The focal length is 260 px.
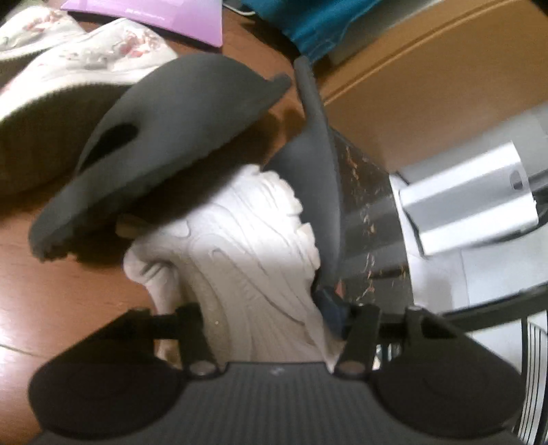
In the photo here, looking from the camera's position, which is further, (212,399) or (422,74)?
(422,74)

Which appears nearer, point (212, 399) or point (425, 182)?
point (212, 399)

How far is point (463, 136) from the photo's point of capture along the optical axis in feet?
1.360

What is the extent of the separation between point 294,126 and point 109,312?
322 mm

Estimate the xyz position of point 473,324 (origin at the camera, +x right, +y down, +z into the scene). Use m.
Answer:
(0.190, 0.089, 0.177)

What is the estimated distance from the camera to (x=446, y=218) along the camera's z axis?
1.696 ft

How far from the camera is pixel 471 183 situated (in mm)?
446

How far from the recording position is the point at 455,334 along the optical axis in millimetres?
67

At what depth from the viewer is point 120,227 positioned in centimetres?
13.1

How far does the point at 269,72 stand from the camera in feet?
1.161

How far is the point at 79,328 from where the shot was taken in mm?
115

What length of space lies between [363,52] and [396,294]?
1.380 feet

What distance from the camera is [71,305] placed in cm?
11.6

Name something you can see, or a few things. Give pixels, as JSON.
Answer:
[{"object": "white sneaker", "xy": [247, 260]}, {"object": "black slide", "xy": [171, 137]}]

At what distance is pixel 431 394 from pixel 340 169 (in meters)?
0.388

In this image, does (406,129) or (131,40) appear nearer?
(131,40)

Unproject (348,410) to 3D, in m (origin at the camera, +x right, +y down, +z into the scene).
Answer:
(0.016, 0.038, 0.043)

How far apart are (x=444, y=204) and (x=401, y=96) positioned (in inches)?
11.66
